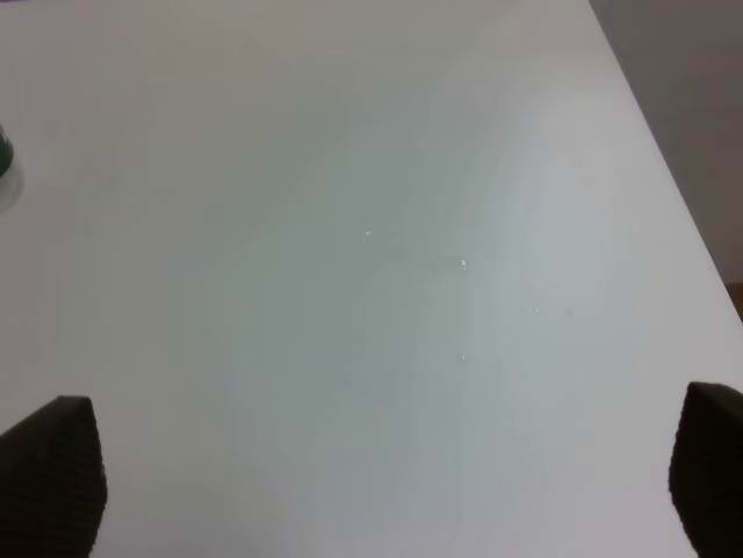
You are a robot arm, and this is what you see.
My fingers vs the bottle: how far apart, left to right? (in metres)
0.22 m to the left
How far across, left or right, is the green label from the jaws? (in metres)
0.22 m to the left
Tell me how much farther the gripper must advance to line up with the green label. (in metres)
~0.34 m
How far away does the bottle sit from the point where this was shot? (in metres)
~0.45 m
